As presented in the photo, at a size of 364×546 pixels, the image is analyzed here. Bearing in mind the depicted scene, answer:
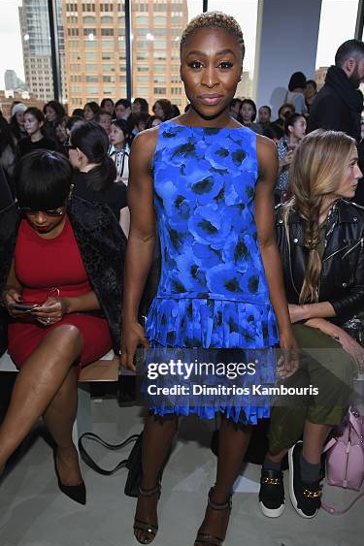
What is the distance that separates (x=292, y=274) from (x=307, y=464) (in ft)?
2.27

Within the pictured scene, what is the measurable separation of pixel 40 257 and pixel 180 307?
2.19 feet

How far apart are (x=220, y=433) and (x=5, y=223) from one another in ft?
3.55

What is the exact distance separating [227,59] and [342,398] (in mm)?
1151

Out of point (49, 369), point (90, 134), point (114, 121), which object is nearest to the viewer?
point (49, 369)

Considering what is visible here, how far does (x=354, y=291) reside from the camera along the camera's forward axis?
1819 millimetres

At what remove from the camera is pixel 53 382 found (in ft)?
5.09

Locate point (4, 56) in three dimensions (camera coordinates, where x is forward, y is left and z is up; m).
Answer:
(8.89, 3.27, 3.99)

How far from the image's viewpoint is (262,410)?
143cm

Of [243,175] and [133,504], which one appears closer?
[243,175]

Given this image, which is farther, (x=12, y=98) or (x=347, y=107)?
(x=12, y=98)

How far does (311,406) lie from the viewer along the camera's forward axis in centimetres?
168

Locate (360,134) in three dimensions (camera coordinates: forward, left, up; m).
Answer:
(2.98, -1.10, 0.86)

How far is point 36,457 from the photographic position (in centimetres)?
202

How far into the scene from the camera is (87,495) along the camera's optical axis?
1.82 metres

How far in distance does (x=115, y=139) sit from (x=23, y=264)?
2725 mm

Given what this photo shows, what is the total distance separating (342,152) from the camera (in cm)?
175

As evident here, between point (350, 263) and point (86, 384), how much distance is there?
3.82ft

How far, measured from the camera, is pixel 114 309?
1.82 meters

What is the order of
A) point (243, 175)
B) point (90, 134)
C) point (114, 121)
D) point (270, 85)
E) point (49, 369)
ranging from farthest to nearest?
1. point (270, 85)
2. point (114, 121)
3. point (90, 134)
4. point (49, 369)
5. point (243, 175)

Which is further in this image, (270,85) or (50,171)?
(270,85)

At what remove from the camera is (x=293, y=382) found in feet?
5.57

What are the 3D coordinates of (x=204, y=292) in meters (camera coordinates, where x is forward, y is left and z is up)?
(1.35, -0.06, -0.05)
